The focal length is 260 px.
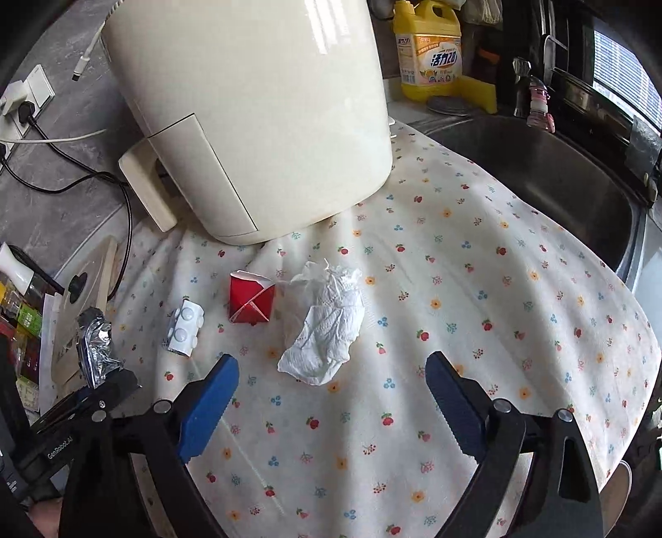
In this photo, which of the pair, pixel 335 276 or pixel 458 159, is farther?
pixel 458 159

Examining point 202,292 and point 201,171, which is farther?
point 202,292

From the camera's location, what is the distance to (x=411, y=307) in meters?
0.164

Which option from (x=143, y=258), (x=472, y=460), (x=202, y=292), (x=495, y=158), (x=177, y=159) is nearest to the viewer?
(x=472, y=460)

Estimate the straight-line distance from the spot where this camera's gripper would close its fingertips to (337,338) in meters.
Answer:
0.014

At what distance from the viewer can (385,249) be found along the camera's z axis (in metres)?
0.195

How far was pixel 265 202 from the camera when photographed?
18.2 cm

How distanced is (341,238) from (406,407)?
13.5cm

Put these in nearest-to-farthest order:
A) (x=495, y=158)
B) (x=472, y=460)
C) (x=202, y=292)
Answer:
(x=472, y=460), (x=202, y=292), (x=495, y=158)

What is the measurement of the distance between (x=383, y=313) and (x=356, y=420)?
0.236 feet

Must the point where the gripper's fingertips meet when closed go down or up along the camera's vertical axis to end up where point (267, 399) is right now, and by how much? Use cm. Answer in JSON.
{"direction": "down", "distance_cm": 3.9}

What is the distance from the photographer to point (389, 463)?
4.51 inches

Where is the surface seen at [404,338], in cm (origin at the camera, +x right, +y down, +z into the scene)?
(4.6, 3.5, 15.4)

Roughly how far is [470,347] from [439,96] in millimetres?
445

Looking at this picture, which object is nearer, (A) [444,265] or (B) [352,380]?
(B) [352,380]

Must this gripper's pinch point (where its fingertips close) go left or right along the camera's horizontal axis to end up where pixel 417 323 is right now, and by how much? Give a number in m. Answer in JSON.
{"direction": "right", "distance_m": 0.055}

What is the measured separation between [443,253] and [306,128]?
134 mm

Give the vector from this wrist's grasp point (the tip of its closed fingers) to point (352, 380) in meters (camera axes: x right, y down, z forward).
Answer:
(0.012, 0.022, 0.016)

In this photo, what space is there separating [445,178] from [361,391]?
0.649 ft

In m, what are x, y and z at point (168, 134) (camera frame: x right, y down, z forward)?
(-0.107, -0.098, 0.120)

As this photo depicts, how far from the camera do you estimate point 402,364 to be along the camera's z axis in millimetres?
145

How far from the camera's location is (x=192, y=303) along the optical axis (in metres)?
0.181

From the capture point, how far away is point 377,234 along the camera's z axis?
0.671ft

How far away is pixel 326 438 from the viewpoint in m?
0.130

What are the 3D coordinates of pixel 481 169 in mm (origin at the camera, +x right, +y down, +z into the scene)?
(157, -120, 213)

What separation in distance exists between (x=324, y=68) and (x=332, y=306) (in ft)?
0.499

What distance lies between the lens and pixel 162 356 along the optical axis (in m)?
0.173
